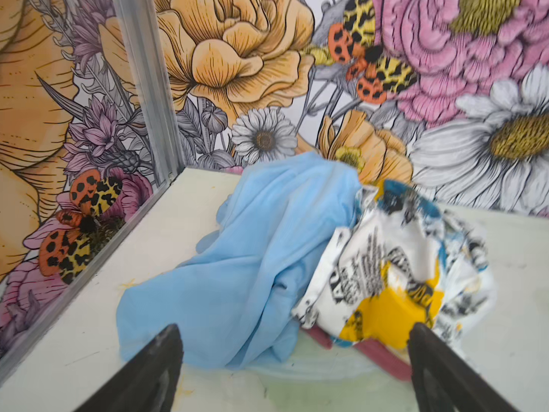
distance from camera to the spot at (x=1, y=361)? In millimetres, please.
~313mm
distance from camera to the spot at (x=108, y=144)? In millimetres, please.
~414mm
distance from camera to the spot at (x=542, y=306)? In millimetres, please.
~304mm
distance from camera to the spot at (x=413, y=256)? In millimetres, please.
~214mm
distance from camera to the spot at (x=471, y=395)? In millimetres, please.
~60mm
